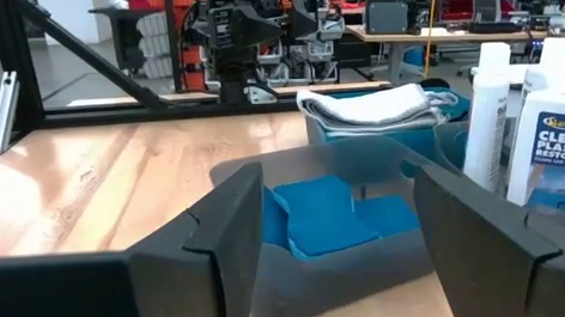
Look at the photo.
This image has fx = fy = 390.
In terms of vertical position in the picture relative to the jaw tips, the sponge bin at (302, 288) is further down.
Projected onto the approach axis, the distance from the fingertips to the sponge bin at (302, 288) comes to 11.9 cm.
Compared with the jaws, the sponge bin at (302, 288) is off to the left.
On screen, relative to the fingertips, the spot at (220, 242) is lower.
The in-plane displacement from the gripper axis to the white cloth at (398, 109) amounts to 11.0 cm to the right and 12.3 cm down.
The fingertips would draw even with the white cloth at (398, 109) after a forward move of 39.8 cm.
